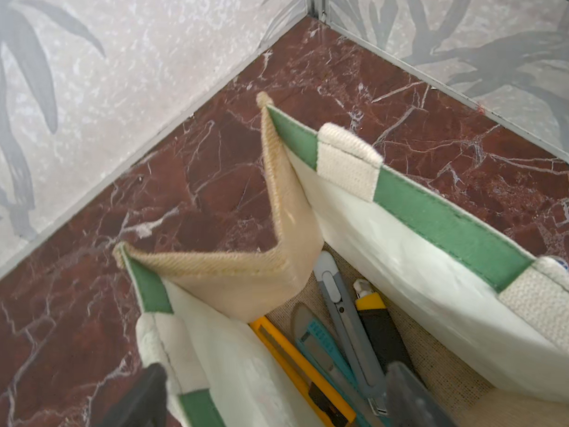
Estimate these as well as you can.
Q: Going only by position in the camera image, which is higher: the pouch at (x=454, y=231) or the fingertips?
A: the pouch at (x=454, y=231)
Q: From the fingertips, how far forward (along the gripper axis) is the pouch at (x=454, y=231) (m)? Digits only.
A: 0.070
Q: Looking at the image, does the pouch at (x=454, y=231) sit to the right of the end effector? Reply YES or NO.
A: YES
